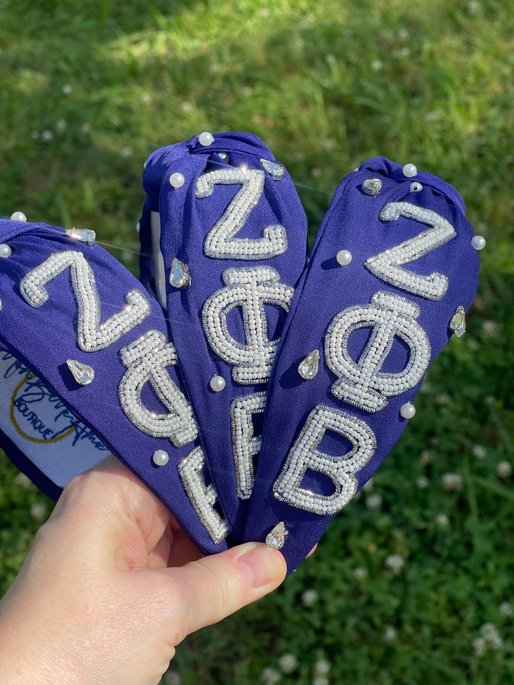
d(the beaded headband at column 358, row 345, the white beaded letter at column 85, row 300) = 0.107 m
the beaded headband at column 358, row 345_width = 0.058 m
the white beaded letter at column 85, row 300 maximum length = 0.044 m
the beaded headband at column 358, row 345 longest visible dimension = 0.165 m
